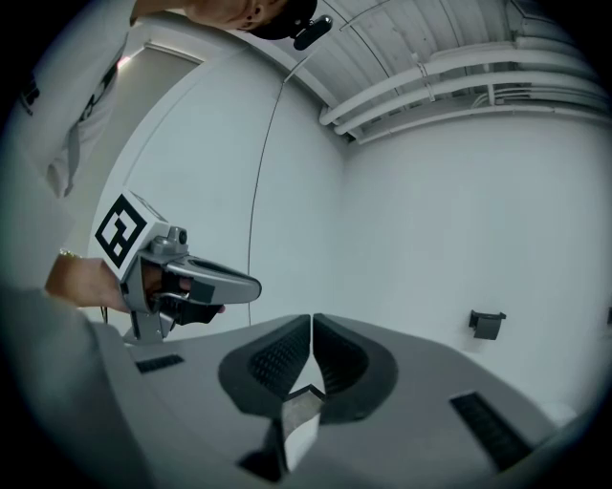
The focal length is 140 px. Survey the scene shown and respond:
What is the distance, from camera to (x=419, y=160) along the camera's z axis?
0.87 metres

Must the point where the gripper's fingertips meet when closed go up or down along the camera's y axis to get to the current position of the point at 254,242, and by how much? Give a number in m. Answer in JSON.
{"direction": "up", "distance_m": 0.057}

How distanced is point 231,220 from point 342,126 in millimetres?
1267

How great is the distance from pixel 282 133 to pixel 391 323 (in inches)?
58.30

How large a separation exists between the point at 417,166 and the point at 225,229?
136.3cm

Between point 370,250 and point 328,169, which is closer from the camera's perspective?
point 370,250

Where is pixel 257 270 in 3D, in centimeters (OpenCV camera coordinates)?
(-29.9, 15.7, 77.7)

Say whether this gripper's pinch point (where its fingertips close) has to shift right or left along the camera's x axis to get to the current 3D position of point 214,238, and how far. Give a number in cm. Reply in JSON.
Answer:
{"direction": "left", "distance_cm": 45.9}

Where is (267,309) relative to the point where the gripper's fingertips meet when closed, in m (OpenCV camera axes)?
(-0.257, 0.354, 0.702)

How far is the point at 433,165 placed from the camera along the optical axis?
30.84 inches

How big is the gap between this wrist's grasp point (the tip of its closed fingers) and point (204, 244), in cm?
69.3

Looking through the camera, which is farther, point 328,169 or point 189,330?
point 328,169

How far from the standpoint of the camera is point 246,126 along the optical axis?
0.69 meters

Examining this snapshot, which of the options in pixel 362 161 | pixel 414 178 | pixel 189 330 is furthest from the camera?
pixel 362 161

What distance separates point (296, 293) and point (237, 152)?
0.96 meters

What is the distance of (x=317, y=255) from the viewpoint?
3.630ft

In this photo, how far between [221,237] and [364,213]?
1.04 meters

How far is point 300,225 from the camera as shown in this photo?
992mm

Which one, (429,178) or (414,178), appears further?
(414,178)

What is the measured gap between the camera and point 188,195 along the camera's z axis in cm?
53.4

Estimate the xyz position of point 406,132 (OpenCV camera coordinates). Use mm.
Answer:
(874, -1011, 974)

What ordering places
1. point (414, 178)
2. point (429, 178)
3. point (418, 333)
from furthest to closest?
point (414, 178) > point (429, 178) > point (418, 333)

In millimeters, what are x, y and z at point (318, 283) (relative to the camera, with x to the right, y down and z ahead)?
(64, 319, 1115)

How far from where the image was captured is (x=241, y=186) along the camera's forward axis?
70.9 centimetres

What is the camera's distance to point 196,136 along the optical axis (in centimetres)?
51.9

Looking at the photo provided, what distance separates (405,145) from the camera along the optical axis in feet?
3.17

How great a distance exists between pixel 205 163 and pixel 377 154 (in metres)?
1.37
